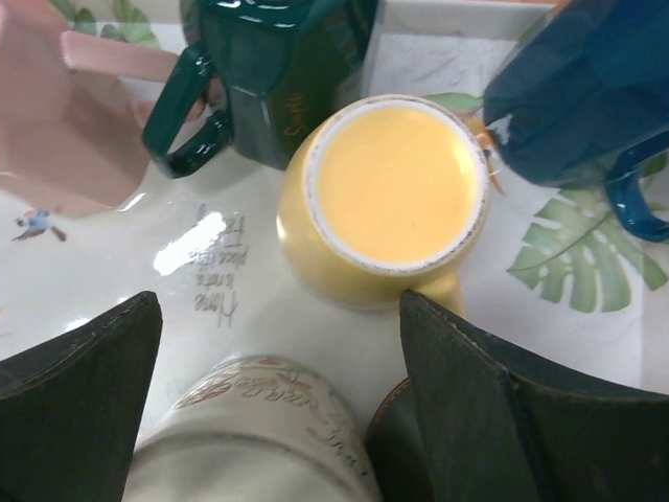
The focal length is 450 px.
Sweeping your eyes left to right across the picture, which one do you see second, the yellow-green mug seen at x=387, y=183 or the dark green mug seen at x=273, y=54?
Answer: the yellow-green mug
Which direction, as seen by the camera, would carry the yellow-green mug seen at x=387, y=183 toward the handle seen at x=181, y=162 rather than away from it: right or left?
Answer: left
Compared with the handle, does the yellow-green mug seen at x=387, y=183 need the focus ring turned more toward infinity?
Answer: no
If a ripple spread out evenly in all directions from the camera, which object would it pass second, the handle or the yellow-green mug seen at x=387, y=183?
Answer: the handle
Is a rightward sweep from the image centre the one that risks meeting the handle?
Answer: no
